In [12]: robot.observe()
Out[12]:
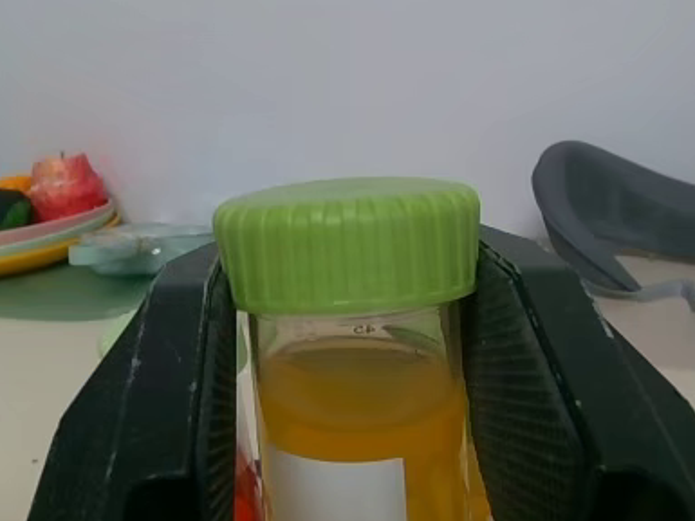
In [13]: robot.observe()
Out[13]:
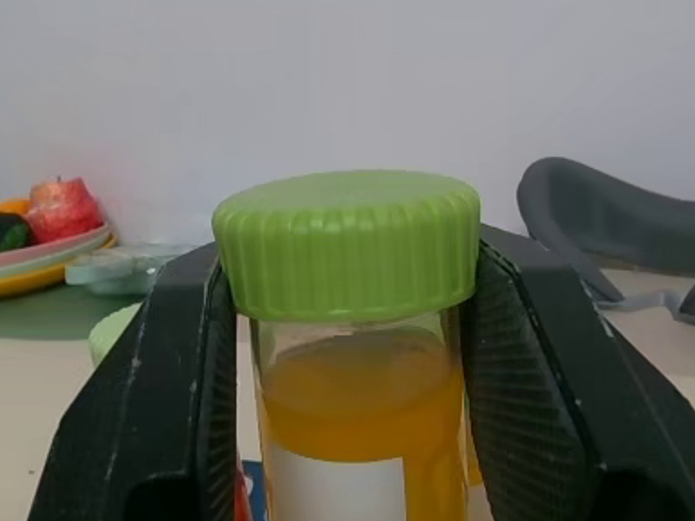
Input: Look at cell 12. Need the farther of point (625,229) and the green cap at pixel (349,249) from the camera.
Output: It's point (625,229).
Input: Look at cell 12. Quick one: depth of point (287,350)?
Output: 86 mm, roughly.
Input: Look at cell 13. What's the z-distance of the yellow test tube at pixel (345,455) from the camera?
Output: It's roughly 86 mm from the lens.
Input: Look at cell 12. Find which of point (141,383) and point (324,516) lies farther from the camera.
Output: Point (324,516) is deeper.
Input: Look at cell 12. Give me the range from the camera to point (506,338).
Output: I'd say 77 mm.
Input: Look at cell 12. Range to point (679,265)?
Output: Point (679,265) sits about 488 mm away.
